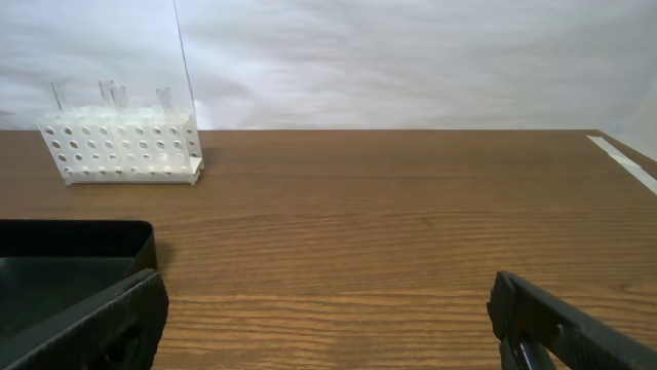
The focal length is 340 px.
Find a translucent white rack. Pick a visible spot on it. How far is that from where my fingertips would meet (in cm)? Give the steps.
Where the fingertips would meet: pixel (330, 287), depth ≈ 9.8 cm
Translucent white rack: pixel (113, 145), depth ≈ 42.3 cm
Ahead = object depth − fingertip depth = 42.3 − 9.8 = 32.5 cm
Right of the fingertips ≈ -27.4 cm
Down from the fingertips ≈ -8.3 cm
Distance = √(ahead² + right² + down²) = √(32.5² + (-27.4)² + (-8.3)²) = 43.3 cm
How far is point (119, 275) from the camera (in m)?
0.319
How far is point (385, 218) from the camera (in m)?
0.410
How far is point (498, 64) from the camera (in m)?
0.586
